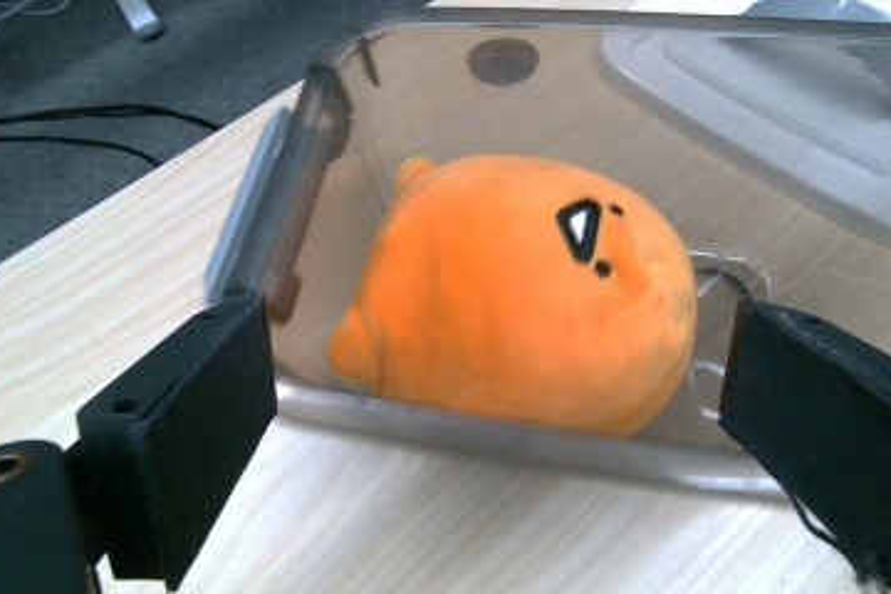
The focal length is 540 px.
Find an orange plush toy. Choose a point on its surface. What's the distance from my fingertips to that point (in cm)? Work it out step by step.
Where the fingertips would meet: at (499, 327), depth ~ 11.2 cm
Orange plush toy: at (520, 327), depth ~ 17.3 cm
Forward = object depth - fingertip depth = 17.3 - 11.2 = 6.1 cm
Right of the fingertips ~ 1.3 cm
Down from the fingertips ~ 0.4 cm
Distance = sqrt(forward**2 + right**2 + down**2) = sqrt(6.1**2 + 1.3**2 + 0.4**2) = 6.2 cm
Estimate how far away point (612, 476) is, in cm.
25.0
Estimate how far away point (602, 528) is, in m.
0.241
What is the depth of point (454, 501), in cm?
25.1
